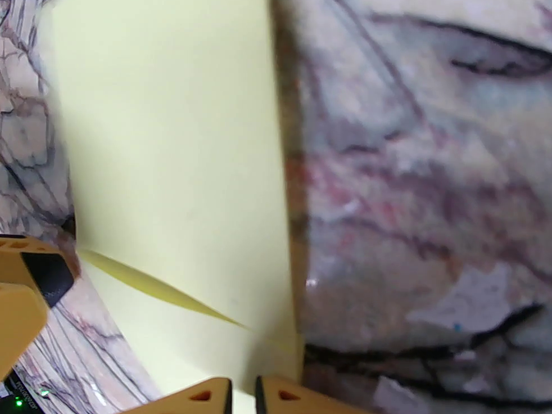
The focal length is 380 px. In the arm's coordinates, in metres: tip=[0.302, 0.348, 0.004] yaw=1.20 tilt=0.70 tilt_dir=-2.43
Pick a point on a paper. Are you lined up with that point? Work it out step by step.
Paper: pixel (165, 137)
Where the gripper would land, going straight down: (258, 362)
Error right in the image ≈ -0.031 m
Error up in the image ≈ 0.057 m
Image right, in the arm's axes = (cos(yaw), sin(yaw)) = (cos(1.20), sin(1.20)) = (0.362, 0.932)
Image up, in the arm's axes = (-sin(yaw), cos(yaw)) = (-0.932, 0.362)
Move = error right * image right + error up * image up = -0.031 * (0.362, 0.932) + 0.057 * (-0.932, 0.362) = (-0.064, -0.008) m
Goal = tip + move = (0.302, 0.348) + (-0.064, -0.008) = (0.238, 0.340) m
Distance to move = sqrt((-0.064)^2 + (-0.008)^2) = 0.064 m
Lined up (within 0.02 m)? 0.064 >= 0.02, so no
